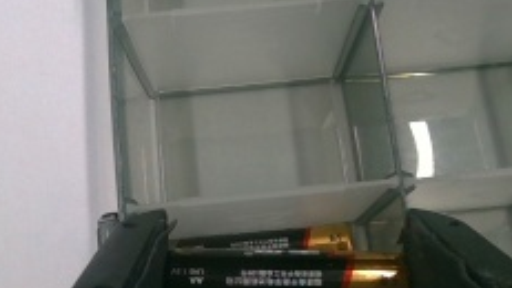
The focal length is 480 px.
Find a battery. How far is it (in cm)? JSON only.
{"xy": [222, 282], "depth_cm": 8.4}
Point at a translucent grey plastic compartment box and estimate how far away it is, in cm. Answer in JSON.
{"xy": [355, 85], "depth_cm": 14.7}
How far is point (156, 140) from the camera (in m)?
0.156
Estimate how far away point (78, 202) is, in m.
0.153
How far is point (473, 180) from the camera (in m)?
0.113
